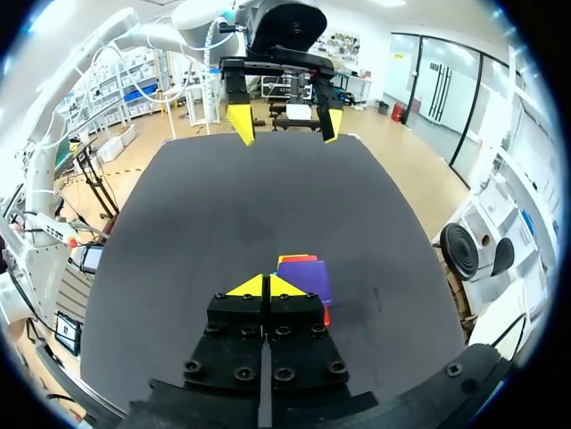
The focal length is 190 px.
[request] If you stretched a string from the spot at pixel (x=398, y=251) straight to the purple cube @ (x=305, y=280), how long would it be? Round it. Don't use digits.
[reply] twenty-six centimetres
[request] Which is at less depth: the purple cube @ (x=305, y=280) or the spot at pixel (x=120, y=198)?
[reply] the purple cube @ (x=305, y=280)
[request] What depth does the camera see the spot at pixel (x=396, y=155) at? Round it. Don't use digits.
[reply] two hundred ten centimetres
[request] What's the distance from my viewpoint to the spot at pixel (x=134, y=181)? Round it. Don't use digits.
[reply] one hundred sixty-one centimetres
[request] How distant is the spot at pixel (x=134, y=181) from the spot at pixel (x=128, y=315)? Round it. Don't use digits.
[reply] one hundred ninety-five centimetres
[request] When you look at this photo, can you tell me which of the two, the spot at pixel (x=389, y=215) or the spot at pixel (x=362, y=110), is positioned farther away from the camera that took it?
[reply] the spot at pixel (x=362, y=110)
